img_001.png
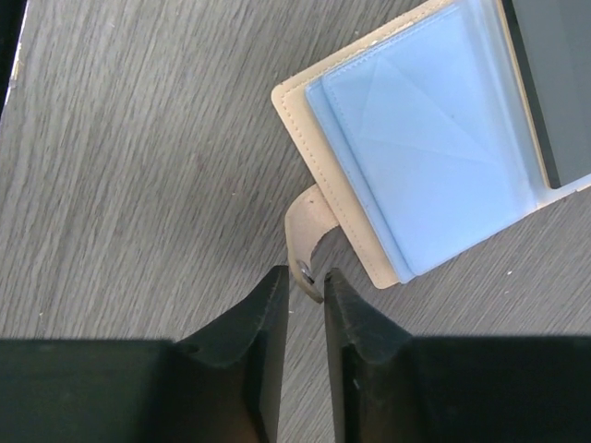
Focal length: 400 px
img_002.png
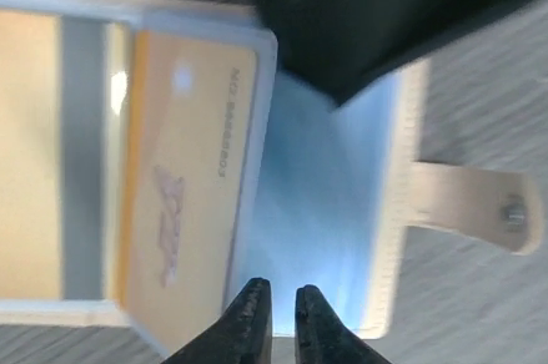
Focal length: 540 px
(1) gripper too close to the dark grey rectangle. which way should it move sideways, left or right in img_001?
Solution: Left.
